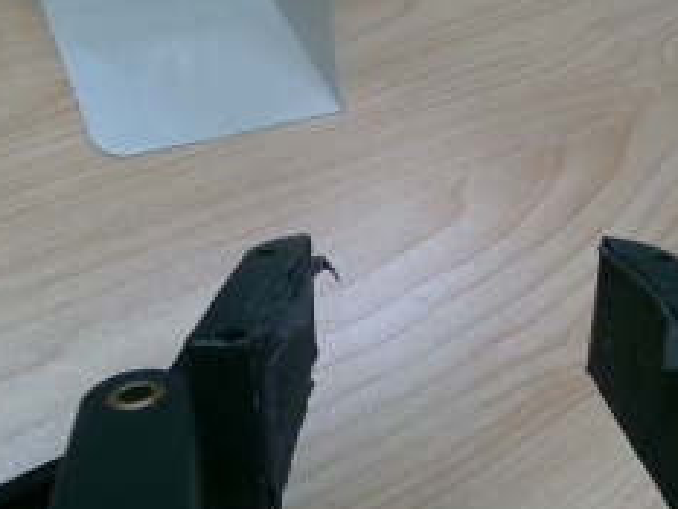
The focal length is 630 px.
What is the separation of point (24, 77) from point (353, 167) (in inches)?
4.49

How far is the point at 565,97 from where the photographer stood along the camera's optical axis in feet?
0.849

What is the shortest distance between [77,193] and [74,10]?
88 mm

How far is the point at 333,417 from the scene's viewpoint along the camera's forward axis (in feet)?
0.546

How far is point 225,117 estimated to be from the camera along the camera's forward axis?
22.2 centimetres

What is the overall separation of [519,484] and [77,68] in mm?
196

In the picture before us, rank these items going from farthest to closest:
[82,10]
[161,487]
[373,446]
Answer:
[82,10] > [373,446] > [161,487]

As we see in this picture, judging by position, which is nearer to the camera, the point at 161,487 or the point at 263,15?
the point at 161,487

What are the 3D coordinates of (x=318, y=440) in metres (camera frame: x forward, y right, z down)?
(0.162, -0.005, 0.047)

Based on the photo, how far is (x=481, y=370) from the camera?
0.590 feet

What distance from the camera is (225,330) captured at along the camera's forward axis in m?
0.076

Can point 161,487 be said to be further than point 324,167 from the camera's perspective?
No

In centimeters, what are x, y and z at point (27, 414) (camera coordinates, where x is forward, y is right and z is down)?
(15.7, -7.4, 3.8)

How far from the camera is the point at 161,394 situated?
71 millimetres

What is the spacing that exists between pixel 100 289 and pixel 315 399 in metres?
0.066

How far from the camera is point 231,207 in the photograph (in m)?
0.200

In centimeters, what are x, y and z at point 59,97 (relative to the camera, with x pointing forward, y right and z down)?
(21.7, -9.2, -5.2)

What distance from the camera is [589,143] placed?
24.4 centimetres

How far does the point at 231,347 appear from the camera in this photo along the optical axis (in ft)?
0.239

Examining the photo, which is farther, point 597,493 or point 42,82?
point 42,82

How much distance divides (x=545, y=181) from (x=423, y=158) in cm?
4.7

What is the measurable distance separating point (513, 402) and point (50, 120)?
0.554 ft

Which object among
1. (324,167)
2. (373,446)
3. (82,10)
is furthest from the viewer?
(82,10)
